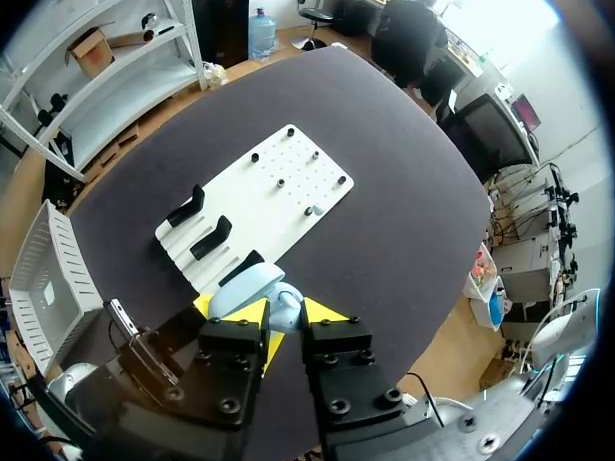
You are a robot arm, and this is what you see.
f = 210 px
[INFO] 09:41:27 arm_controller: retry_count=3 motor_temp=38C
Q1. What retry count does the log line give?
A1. The retry count is 3.

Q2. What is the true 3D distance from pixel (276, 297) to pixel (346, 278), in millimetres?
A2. 222 mm

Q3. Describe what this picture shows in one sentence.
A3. A wide-angle view from a robot gripper shows a dark table with a white pegboard-like panel and a pale blue object on it, in a cluttered room with shelves, office chairs and other equipment.

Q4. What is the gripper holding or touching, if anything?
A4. A small, rounded, pale blue object is between the gripper's yellow-tipped fingers, and they seem to be holding or touching it.

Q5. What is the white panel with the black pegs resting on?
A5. It is resting on the dark grey table.

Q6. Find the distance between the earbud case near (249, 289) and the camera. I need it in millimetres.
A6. 98 mm

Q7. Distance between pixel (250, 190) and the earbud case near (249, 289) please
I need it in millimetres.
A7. 233 mm

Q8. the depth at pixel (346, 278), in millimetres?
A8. 316 mm

